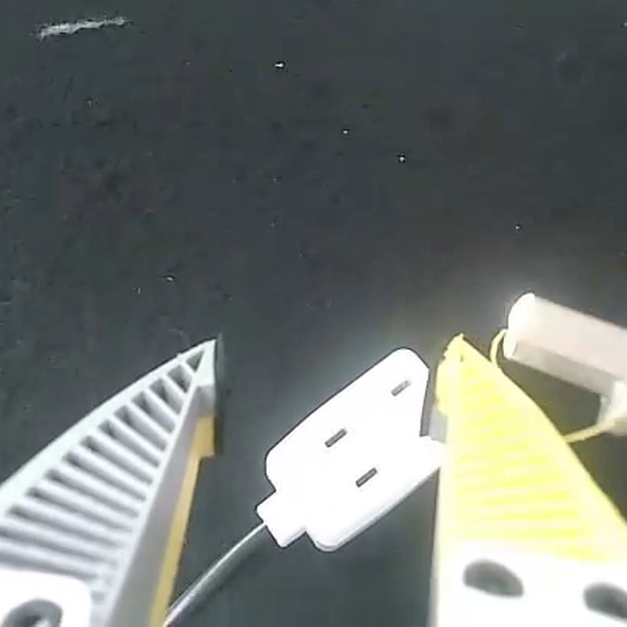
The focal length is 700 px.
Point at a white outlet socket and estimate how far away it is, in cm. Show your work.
Pixel: (353, 450)
Endpoints: (266, 526), (424, 405)
Size in the image = sqrt((424 - 266)^2 + (526 - 405)^2) = 199 px
True size ≈ 4.9 cm
Depth = focal length * true size / size in the image = 700 * 4.9 / 199 = 17.2 cm
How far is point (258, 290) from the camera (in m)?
0.22
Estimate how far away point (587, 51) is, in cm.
28.0
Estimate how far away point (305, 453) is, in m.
0.17
